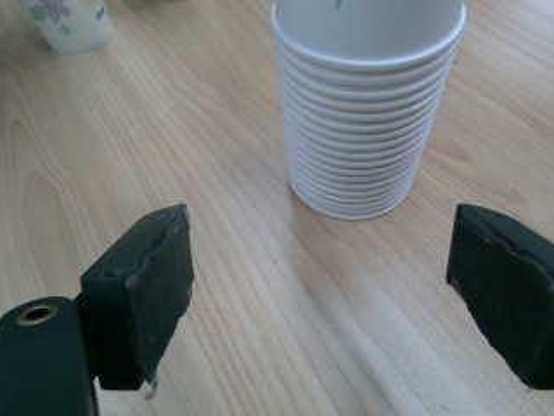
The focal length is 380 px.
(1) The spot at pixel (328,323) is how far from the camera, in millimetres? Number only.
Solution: 171
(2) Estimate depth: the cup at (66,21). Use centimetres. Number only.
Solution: 29.4
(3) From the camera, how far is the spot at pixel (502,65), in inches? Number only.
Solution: 10.2
